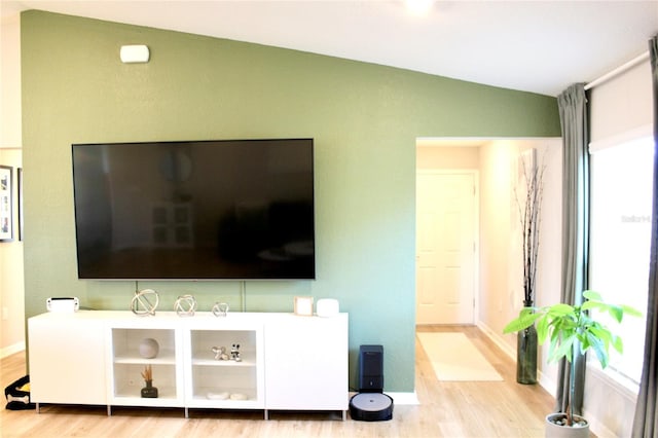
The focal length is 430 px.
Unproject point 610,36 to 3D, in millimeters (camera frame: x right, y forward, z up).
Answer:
(1463, 2258, 949)

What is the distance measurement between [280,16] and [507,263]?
3322 millimetres

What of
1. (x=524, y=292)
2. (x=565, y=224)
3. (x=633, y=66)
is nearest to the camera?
(x=633, y=66)

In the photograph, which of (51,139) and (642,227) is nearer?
(642,227)

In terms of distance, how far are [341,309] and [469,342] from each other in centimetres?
223

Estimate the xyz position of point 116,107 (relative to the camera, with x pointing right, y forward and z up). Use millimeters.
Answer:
(-1688, 3449, 887)

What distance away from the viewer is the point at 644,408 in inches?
86.9

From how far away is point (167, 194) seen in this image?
3264 millimetres

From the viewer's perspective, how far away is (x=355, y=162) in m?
3.35

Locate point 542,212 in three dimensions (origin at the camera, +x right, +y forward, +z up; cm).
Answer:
(181, 368, 6)

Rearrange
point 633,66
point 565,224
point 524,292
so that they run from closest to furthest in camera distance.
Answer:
point 633,66 < point 565,224 < point 524,292

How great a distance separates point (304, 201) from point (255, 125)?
0.73 metres

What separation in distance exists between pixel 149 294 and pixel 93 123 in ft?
4.71

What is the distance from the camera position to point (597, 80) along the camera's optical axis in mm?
2746

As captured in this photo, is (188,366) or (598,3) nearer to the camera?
(598,3)

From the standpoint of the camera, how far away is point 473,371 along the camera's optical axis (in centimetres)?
399

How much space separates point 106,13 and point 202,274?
6.85ft

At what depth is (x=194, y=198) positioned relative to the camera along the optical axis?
3.24m

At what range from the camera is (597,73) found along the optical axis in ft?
9.04

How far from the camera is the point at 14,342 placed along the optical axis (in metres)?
4.51

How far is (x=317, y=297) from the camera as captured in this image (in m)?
3.38

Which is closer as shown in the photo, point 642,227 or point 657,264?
point 657,264

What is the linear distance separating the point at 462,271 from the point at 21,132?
5026mm
